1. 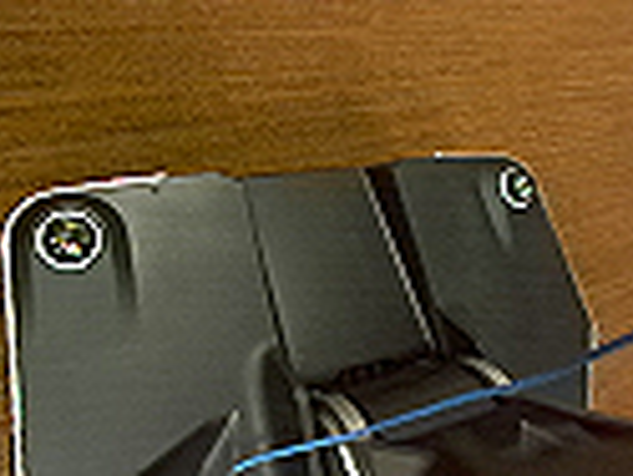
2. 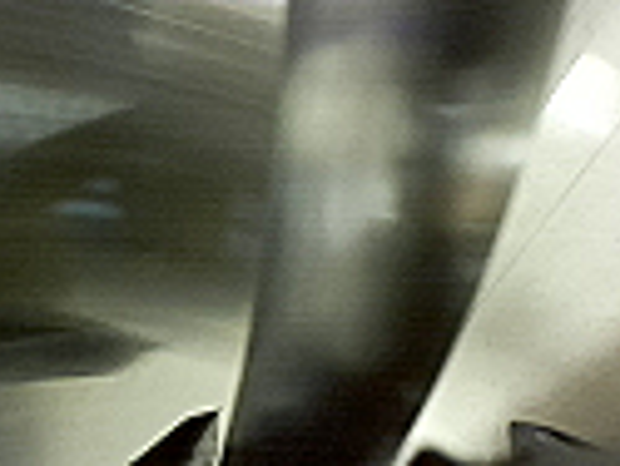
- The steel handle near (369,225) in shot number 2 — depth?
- 7.0cm
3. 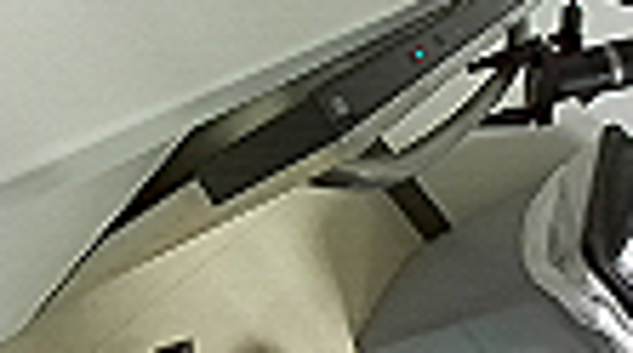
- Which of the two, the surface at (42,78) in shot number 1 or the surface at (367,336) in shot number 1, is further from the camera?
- the surface at (42,78) in shot number 1
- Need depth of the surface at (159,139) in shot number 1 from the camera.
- 76.2cm
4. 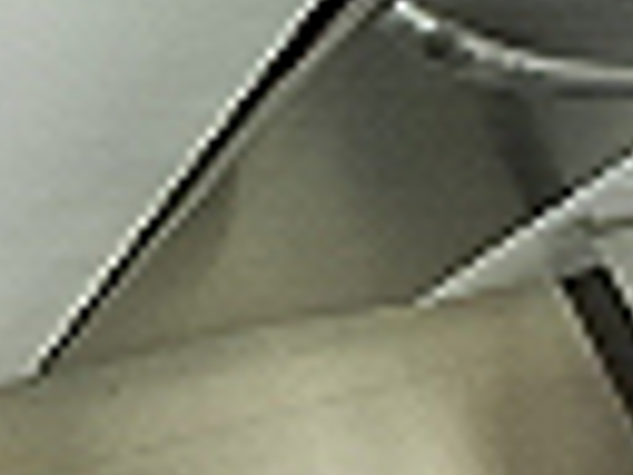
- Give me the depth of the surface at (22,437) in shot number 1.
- 36.5cm
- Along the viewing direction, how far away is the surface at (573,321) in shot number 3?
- 93.2cm
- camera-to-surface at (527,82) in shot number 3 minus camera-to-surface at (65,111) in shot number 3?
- 54.4cm
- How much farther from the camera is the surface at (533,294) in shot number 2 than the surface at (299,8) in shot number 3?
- 44.0cm
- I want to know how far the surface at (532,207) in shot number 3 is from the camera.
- 114.9cm
